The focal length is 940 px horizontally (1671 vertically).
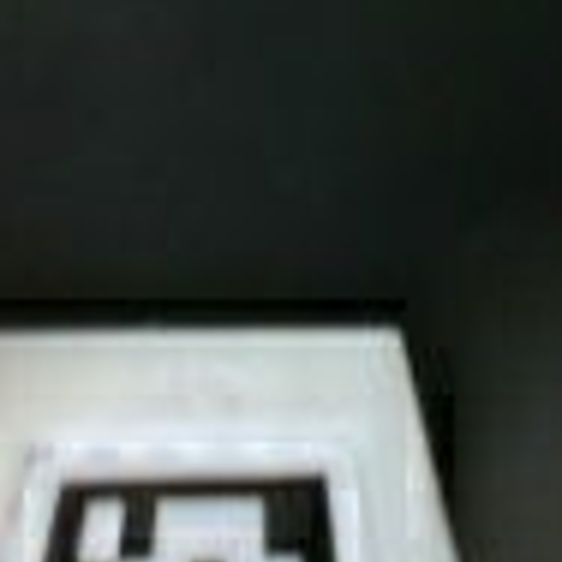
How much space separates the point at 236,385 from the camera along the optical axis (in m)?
0.081

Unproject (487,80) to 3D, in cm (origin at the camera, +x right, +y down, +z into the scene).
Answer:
(1.9, -1.0, 8.7)

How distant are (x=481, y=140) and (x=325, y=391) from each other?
0.069 ft

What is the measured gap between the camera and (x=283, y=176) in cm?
8.8

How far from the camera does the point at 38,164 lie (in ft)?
0.287

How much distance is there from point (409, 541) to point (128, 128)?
35 mm

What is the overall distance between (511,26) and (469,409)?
2.1cm

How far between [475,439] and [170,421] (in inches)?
1.29

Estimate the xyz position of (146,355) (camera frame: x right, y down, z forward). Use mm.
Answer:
(-12, 4, 87)

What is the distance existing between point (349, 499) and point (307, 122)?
0.079ft

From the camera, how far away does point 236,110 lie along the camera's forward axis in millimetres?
87

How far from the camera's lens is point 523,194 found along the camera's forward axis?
0.089 m

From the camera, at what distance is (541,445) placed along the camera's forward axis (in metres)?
0.094

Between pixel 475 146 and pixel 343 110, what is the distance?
0.49 inches

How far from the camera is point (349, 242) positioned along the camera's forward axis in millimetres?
90

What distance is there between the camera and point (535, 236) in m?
0.090

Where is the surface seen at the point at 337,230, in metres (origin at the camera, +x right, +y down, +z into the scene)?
(0.005, -0.003, 0.089)

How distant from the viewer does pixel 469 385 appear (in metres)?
0.092
